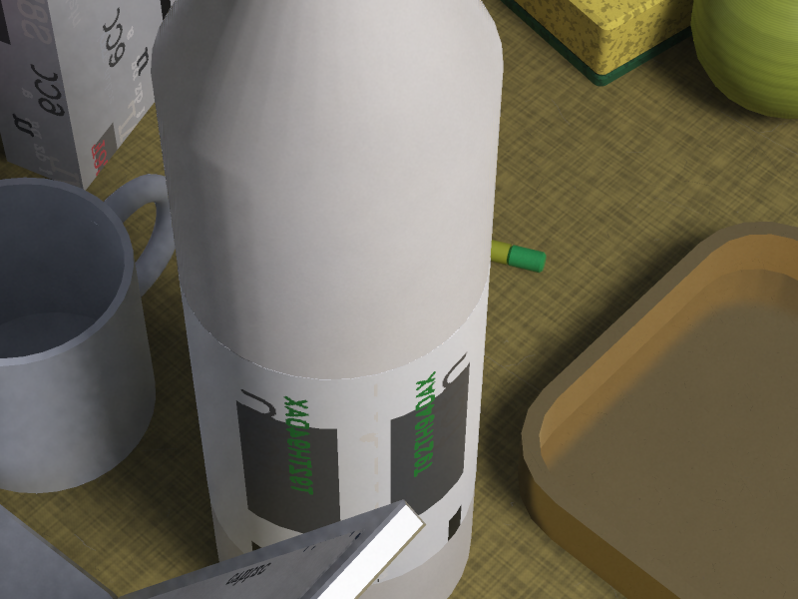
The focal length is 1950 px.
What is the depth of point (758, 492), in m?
0.678
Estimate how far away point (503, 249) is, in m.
0.737
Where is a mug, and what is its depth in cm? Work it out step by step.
Pixel: (53, 300)
Edge pixels: (87, 192), (87, 481)
Apparent size = 481 - 192 = 289 px
True size ~ 10.2 cm
Distance = focal length * true size / apparent size = 1950 * 10.2 / 289 = 68.8 cm
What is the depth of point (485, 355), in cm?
71.7
